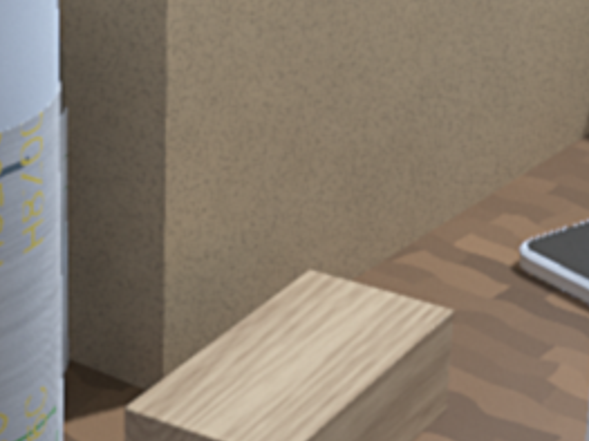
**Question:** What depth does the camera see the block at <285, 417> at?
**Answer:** 21.0 inches.

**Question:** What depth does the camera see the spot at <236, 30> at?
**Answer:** 23.1 inches.

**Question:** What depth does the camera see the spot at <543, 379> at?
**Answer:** 24.7 inches.

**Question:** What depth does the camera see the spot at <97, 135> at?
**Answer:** 23.1 inches.

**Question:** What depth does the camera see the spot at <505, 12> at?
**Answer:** 28.7 inches.

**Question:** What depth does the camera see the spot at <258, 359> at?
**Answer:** 22.1 inches.

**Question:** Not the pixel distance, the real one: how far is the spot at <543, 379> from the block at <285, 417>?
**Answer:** 4.9 inches.

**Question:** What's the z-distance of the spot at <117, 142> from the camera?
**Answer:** 23.0 inches.

